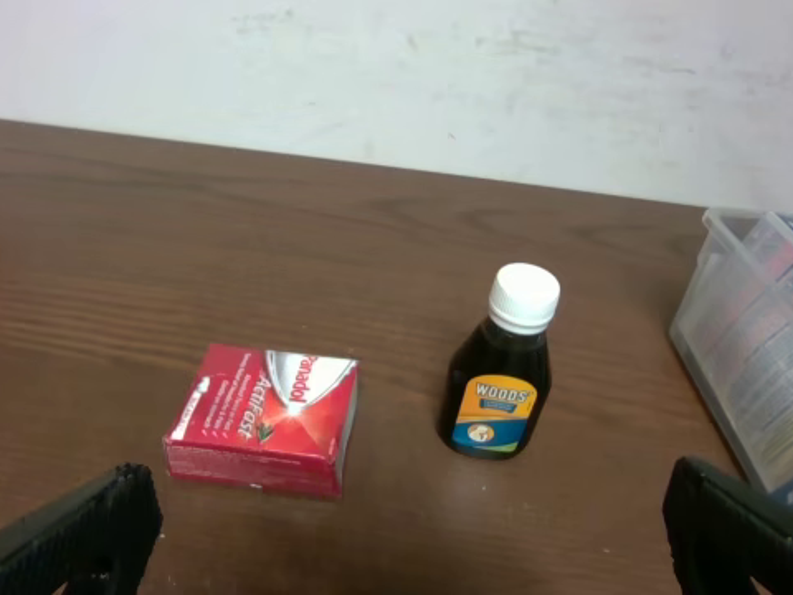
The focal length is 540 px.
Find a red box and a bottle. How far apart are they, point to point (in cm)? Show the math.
Red box: pixel (260, 430), depth ≈ 26.1 cm
Bottle: pixel (499, 380), depth ≈ 26.3 cm
Offset in the image plane ≈ 11.9 cm
Depth offset = 26.3 − 26.1 = 0.2 cm
Total distance = √(offset in the image plane² + depth offset²) = √(11.9² + 0.2²) = 11.9 cm
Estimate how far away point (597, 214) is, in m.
0.565
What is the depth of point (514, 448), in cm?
29.5
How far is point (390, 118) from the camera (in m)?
0.575
